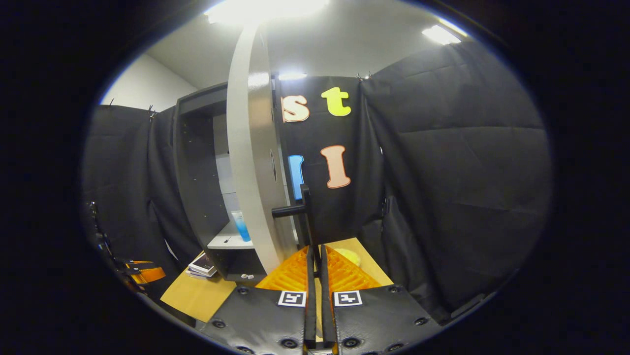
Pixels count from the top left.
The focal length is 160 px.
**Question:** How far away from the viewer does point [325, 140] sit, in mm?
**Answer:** 937 mm.

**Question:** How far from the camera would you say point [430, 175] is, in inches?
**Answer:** 23 in.

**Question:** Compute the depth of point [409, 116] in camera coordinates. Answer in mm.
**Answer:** 620 mm.

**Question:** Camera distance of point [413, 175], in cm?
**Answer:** 68 cm.

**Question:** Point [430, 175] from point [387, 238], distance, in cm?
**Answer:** 57 cm.

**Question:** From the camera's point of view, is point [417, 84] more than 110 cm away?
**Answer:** No.

